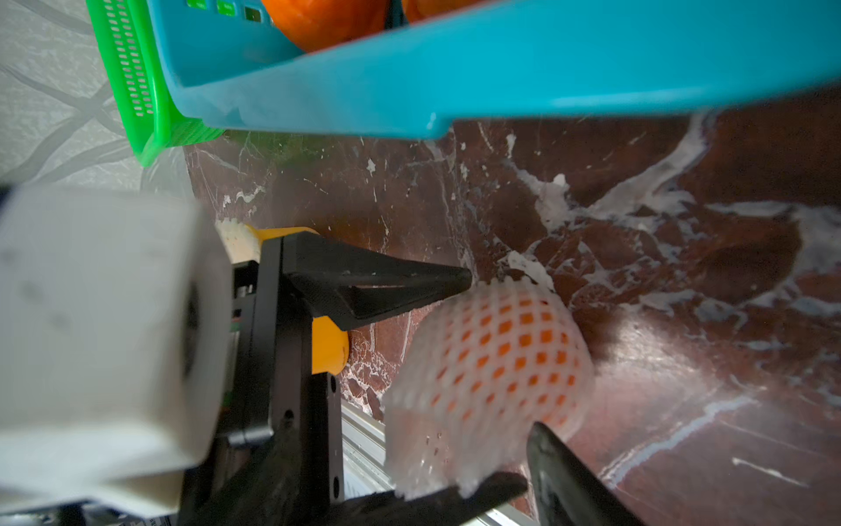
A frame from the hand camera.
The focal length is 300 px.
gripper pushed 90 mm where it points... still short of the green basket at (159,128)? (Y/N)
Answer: Y
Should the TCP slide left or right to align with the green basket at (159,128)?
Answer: Left
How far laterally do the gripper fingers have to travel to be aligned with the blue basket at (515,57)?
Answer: Right by 1.3 cm
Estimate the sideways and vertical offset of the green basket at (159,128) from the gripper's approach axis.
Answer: Left by 21.9 cm / up by 7.2 cm
